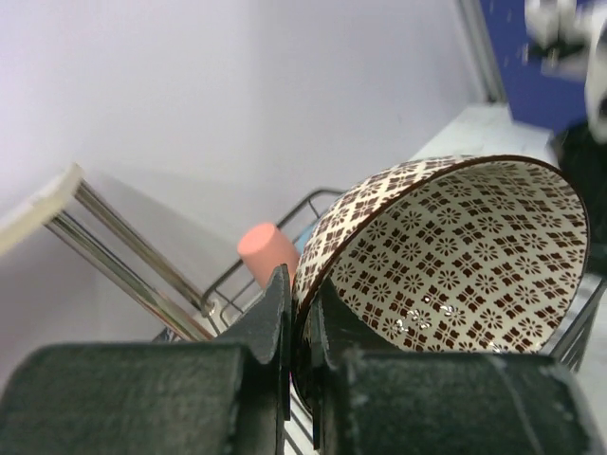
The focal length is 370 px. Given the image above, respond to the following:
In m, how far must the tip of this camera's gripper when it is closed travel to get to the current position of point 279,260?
0.32

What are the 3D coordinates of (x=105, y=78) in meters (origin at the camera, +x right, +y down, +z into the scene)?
(-0.267, -0.199, 0.485)

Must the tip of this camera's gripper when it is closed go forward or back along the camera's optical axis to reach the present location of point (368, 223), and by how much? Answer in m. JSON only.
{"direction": "back", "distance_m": 0.047}

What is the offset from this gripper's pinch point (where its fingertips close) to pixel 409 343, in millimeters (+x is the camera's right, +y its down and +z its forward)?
(49, 36, 27)

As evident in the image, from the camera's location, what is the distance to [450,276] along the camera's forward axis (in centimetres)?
17.4

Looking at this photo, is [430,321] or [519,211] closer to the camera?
[519,211]

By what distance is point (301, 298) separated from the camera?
10.7 centimetres

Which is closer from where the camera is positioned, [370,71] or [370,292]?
[370,292]

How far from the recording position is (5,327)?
0.51 metres

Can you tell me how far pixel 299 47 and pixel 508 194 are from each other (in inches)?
20.71

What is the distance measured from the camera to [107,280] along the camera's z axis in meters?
0.55

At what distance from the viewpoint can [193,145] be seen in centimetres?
55.7

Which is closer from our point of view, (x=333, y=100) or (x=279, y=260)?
(x=279, y=260)

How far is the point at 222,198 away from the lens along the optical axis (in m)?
0.60

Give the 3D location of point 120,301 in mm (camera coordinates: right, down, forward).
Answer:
(-291, 113, 572)

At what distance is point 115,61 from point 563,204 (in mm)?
537

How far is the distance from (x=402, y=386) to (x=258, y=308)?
0.233 feet

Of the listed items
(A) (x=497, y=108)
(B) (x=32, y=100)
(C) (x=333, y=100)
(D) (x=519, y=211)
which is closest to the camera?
(D) (x=519, y=211)

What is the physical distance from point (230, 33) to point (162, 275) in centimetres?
36.8

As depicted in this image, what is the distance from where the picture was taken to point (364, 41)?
626 mm

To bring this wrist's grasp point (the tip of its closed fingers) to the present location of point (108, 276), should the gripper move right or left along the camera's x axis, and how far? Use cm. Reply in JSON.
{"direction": "left", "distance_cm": 18.6}

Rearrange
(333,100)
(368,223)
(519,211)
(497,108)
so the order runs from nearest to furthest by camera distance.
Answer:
1. (368,223)
2. (519,211)
3. (333,100)
4. (497,108)

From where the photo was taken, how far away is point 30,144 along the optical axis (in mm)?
471

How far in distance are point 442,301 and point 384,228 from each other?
0.152 feet

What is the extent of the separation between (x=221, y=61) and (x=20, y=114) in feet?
0.87

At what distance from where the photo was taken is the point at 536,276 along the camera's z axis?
0.502 feet

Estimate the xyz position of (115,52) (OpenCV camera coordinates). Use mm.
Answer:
(-253, -230, 480)
